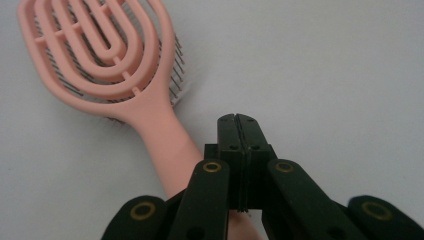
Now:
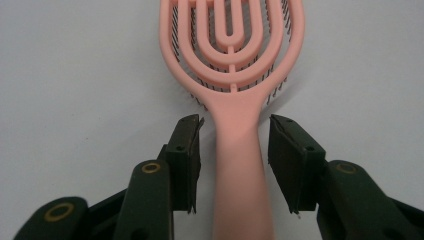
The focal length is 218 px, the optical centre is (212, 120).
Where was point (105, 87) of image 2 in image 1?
[20, 119]
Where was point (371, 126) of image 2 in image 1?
[285, 108]
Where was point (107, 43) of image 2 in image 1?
[20, 74]
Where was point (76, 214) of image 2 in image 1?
on the gripper
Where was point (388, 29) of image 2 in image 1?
[291, 17]
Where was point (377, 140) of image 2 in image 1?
[292, 120]
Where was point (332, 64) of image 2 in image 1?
[244, 57]
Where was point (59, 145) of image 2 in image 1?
out of view
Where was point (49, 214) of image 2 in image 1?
on the gripper
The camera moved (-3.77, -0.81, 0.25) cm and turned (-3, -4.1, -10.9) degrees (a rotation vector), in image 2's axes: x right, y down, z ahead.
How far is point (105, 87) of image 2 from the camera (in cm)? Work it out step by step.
In image 1: (20, 119)
Lens distortion: small
With the camera's turn undone = (20, 119) rotated by (3, 4.1, 10.9) degrees = (49, 75)
Shift in x = 49 − 105 = -56 px
Pixels from centre = 49 − 212 = -163 px
Depth = (focal length × move right − pixels from centre × move ahead) ÷ shift = (218 × (-3.77) − (-163) × 0.25) ÷ (-56) = (-821.86 − (-40.75)) ÷ (-56) = -781.11 ÷ (-56) = 13.9 cm
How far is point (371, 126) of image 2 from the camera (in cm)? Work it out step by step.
In image 1: (285, 108)
Lens distortion: small
With the camera's turn undone = (285, 108) rotated by (3, 4.1, 10.9) degrees = (305, 112)
Shift in x = 305 − 371 = -66 px
Pixels from centre = 305 − 212 = 93 px
Depth = (focal length × move right − pixels from centre × move ahead) ÷ shift = (218 × (-3.77) − 93 × 0.25) ÷ (-66) = (-821.86 − 23.25) ÷ (-66) = -845.11 ÷ (-66) = 12.8 cm
